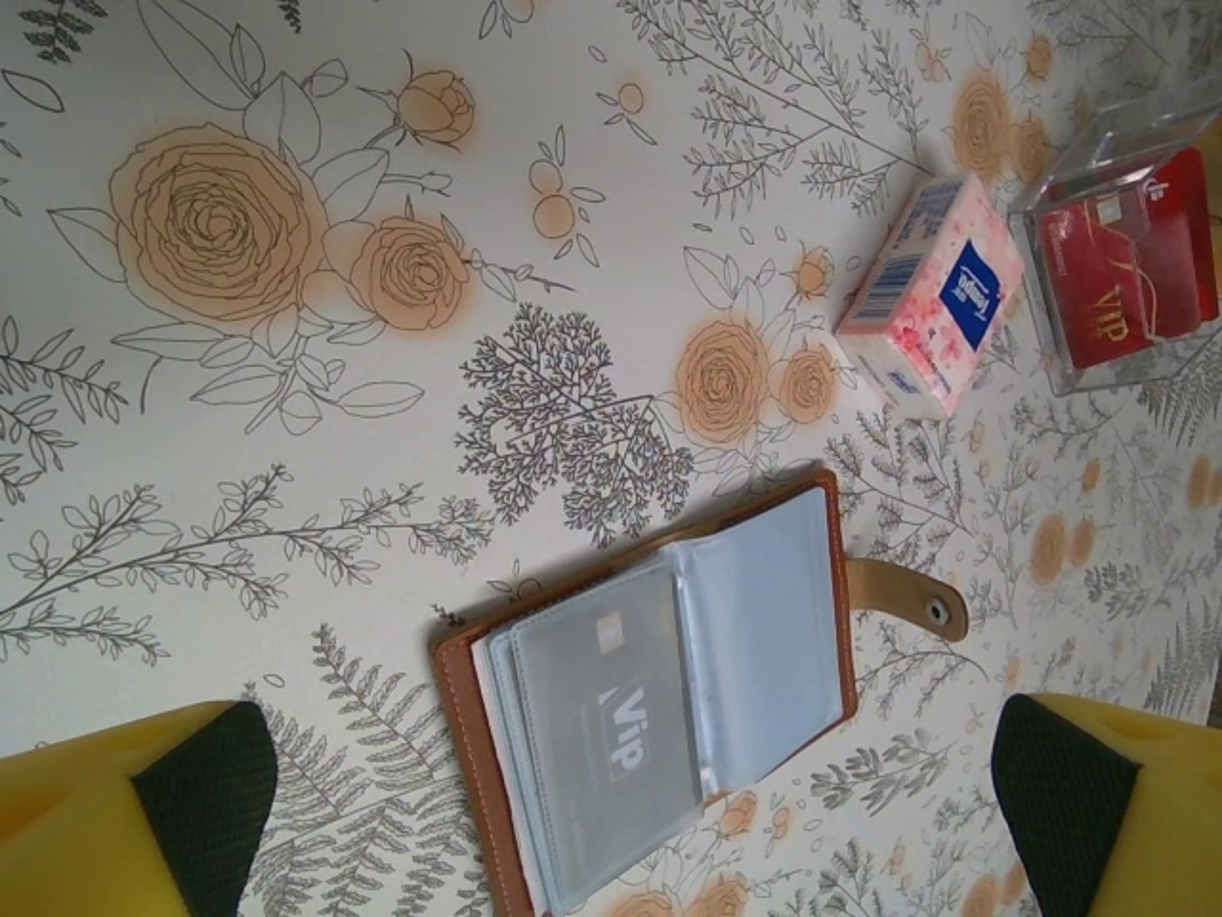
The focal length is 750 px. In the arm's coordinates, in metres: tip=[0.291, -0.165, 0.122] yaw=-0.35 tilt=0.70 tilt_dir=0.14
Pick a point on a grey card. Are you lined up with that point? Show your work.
Grey card: pixel (608, 723)
Where the gripper would land if lowered straight down: (360, 554)
Gap right in the picture ~ 0.065 m
Gap up in the picture ~ -0.060 m
Picture right, in the arm's axes = (cos(yaw), sin(yaw)) = (cos(-0.35), sin(-0.35)) = (0.939, -0.343)
Picture up, in the arm's axes = (-sin(yaw), cos(yaw)) = (0.343, 0.939)
Move = gap right * picture right + gap up * picture up = 0.065 * (0.939, -0.343) + (-0.060) * (0.343, 0.939) = (0.040, -0.079) m
Target = tip + move = (0.291, -0.165) + (0.040, -0.079) = (0.331, -0.244) m
Distance to move = sqrt(0.040**2 + (-0.079)**2) = 0.089 m
Lined up (within 0.02 m)? 0.089 >= 0.02, so no
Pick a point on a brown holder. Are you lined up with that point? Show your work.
Brown holder: pixel (650, 690)
Where the gripper would land if lowered straight down: (360, 554)
Gap right in the picture ~ 0.080 m
Gap up in the picture ~ -0.055 m
Picture right, in the arm's axes = (cos(yaw), sin(yaw)) = (cos(-0.35), sin(-0.35)) = (0.939, -0.343)
Picture up, in the arm's axes = (-sin(yaw), cos(yaw)) = (0.343, 0.939)
Move = gap right * picture right + gap up * picture up = 0.080 * (0.939, -0.343) + (-0.055) * (0.343, 0.939) = (0.056, -0.079) m
Target = tip + move = (0.291, -0.165) + (0.056, -0.079) = (0.347, -0.244) m
Distance to move = sqrt(0.056**2 + (-0.079)**2) = 0.097 m
Lined up (within 0.02 m)? 0.097 >= 0.02, so no
